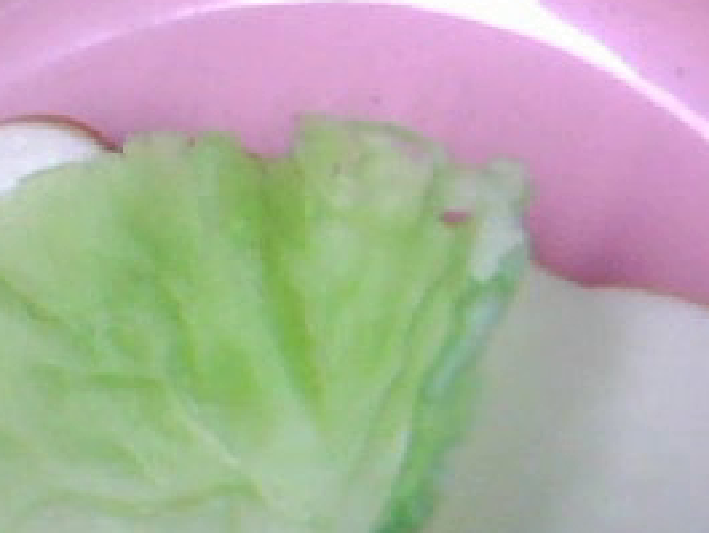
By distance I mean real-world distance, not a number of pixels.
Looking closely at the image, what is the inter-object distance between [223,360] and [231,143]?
2.7 cm

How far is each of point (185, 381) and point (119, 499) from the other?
15mm

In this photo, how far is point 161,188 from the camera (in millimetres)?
161

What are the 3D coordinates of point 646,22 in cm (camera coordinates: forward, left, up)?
(17.4, -3.7, 3.1)

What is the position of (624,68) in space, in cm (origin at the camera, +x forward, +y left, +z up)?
(17.6, -3.5, 2.5)

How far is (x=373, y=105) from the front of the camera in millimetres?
185

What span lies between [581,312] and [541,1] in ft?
0.164

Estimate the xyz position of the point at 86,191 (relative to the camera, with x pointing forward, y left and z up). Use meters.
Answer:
(0.164, 0.033, 0.009)

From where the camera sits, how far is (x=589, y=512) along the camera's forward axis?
5.63 inches

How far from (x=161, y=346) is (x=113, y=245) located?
0.049 ft

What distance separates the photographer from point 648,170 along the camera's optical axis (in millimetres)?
174

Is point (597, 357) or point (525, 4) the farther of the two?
point (525, 4)

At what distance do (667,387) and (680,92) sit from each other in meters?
0.044

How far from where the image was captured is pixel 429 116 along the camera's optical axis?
184mm

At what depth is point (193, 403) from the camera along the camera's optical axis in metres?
0.152

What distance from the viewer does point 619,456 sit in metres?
0.145

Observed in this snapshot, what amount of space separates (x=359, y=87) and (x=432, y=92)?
0.010 m

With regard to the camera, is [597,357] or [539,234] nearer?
[597,357]

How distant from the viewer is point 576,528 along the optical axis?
14.3 centimetres

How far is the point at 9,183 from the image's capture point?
0.555 feet
